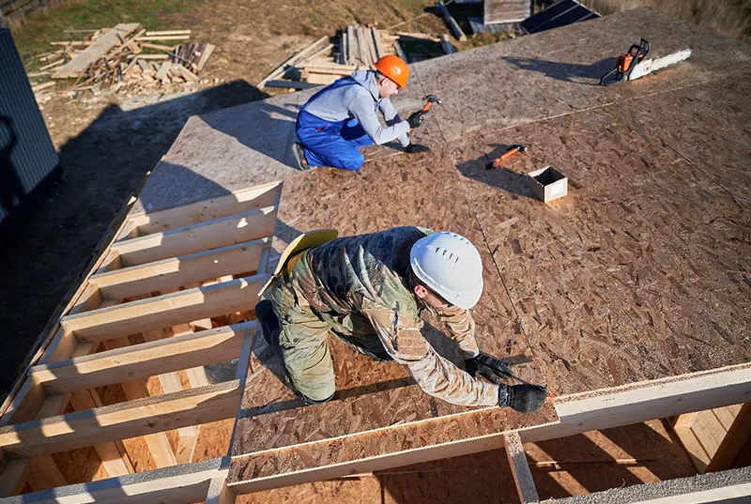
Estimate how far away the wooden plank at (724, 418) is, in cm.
612.9
